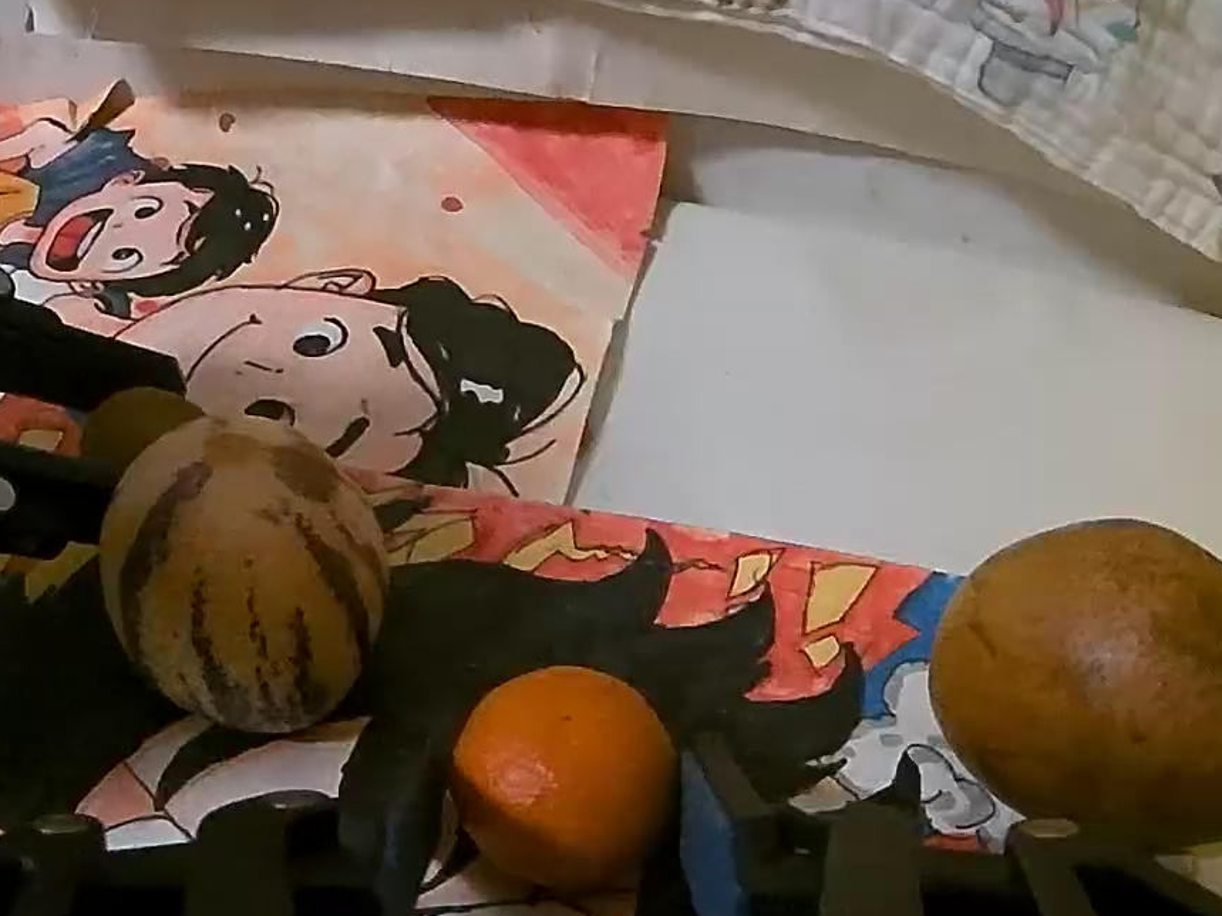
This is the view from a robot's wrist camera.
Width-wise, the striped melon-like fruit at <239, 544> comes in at 0.047 m.
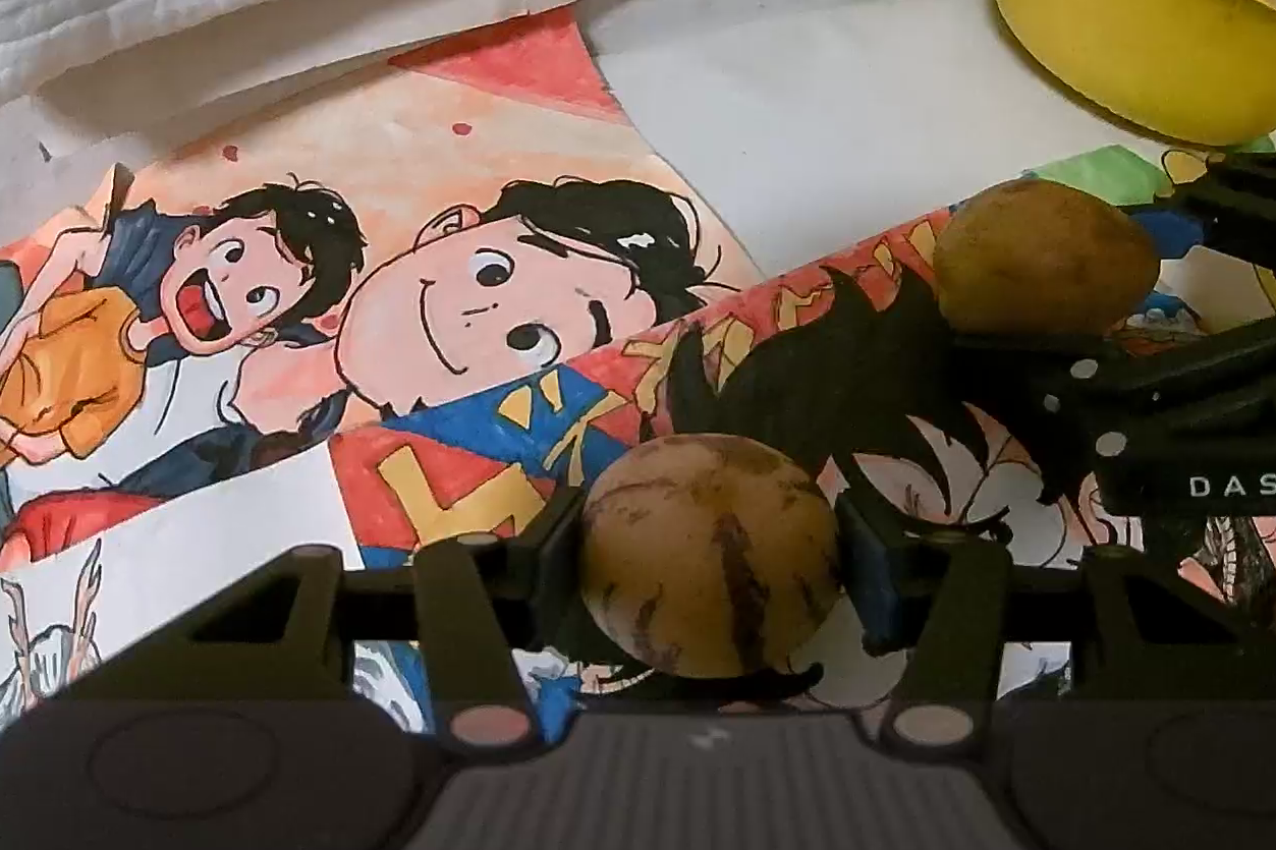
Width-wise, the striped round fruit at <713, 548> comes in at 0.044 m.
